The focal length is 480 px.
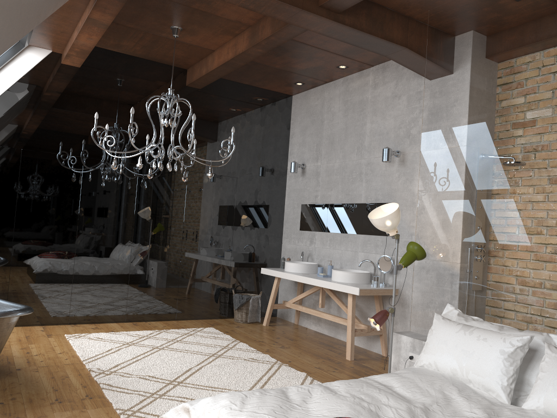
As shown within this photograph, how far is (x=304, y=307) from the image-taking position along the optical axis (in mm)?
6192

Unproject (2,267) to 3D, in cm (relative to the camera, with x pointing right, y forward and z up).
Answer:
(-306, 535, -65)

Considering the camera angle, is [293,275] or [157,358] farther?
[293,275]

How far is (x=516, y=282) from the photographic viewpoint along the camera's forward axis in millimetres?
3435

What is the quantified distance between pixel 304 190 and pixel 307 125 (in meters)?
0.95

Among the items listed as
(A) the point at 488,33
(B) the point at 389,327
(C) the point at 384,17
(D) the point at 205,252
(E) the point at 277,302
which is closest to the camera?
(A) the point at 488,33

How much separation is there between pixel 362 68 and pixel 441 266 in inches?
117

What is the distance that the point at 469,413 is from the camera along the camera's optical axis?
8.45 ft

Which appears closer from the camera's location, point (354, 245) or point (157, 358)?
point (157, 358)

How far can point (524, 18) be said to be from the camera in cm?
356

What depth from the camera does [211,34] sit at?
5.25m

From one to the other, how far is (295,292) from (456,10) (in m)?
4.20

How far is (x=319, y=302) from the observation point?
5919mm

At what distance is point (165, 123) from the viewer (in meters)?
5.04

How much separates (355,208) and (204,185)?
2.11 metres

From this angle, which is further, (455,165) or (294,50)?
(294,50)

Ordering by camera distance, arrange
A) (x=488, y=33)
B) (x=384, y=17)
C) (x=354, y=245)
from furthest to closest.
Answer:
1. (x=354, y=245)
2. (x=384, y=17)
3. (x=488, y=33)

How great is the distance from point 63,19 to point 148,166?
205cm

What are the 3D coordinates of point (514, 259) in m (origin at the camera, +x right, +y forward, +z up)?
(1.70, 3.46, -0.36)

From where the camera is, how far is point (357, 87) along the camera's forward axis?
610 centimetres

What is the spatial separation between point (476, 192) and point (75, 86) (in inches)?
182

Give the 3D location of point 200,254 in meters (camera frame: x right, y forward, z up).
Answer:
(-1.07, 6.59, -0.63)

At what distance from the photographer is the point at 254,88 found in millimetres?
7041
